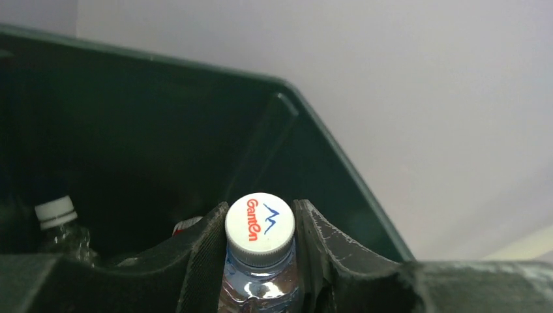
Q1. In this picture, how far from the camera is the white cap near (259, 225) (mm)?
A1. 111 millimetres

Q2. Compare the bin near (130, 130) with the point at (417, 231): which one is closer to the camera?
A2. the bin near (130, 130)

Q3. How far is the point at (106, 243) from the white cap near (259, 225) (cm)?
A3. 35.8 centimetres

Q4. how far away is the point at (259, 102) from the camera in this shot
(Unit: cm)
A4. 32.4 centimetres

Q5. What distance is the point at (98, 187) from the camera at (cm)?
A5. 31.0 centimetres

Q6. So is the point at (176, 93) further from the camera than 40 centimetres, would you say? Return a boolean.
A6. false

